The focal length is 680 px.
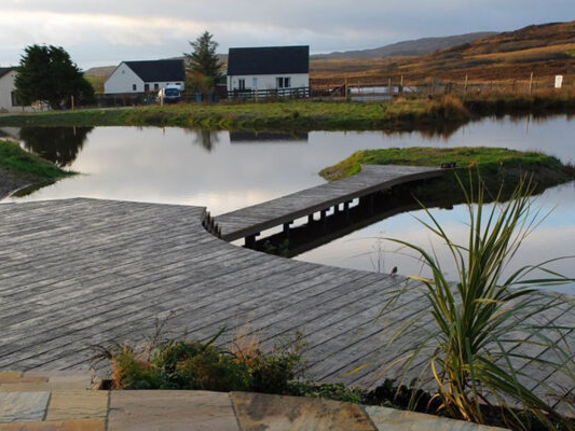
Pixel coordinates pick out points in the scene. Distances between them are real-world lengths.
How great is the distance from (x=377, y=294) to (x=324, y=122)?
2447 cm

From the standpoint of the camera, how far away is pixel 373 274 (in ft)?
18.9

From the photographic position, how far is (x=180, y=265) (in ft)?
19.4

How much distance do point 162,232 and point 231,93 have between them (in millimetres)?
39277

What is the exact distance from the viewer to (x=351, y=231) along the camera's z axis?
37.0 feet

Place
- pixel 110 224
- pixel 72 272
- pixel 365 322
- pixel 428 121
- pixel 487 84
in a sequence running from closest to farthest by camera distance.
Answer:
1. pixel 365 322
2. pixel 72 272
3. pixel 110 224
4. pixel 428 121
5. pixel 487 84

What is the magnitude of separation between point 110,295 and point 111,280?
396mm

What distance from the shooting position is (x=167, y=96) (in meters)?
45.6

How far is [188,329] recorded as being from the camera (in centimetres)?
438

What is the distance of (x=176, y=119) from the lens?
3407cm

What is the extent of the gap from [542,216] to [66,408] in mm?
10975

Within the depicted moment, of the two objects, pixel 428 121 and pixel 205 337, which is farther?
pixel 428 121

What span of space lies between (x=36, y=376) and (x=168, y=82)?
56031 mm

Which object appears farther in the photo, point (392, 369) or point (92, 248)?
point (92, 248)

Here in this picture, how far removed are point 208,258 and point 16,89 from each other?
41.5 m

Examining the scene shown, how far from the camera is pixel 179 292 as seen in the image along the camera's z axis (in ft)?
16.9

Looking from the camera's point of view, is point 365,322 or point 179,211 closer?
point 365,322

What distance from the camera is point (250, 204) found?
43.5 ft

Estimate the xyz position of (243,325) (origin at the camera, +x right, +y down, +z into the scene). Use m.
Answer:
(-0.29, 0.73, 4.44)

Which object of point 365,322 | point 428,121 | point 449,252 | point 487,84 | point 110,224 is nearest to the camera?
point 365,322

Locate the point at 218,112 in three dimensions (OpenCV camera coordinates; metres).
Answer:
(-3.46, -5.16, 33.85)

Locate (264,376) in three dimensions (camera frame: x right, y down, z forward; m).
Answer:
(-0.10, 0.73, 3.07)

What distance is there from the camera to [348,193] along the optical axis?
37.1 feet
